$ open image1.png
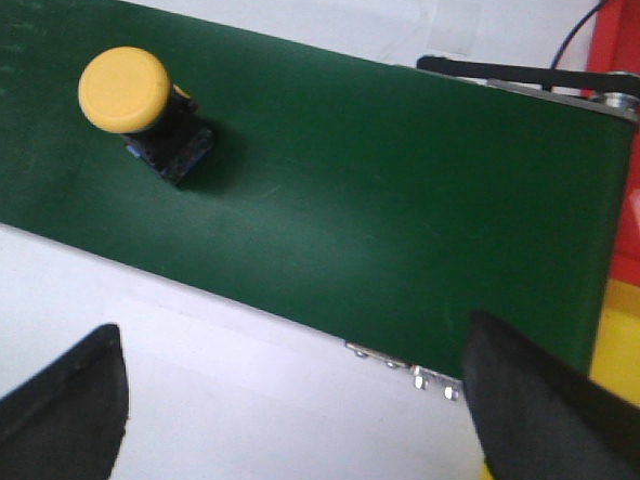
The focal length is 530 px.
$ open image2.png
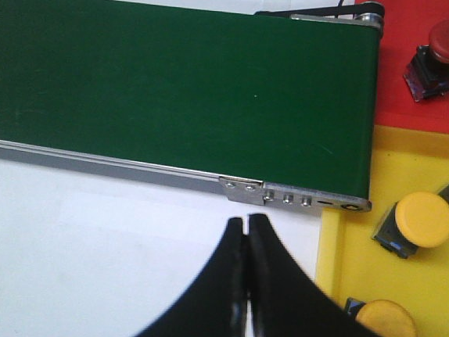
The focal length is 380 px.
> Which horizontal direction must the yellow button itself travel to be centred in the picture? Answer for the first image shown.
right
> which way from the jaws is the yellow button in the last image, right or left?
right
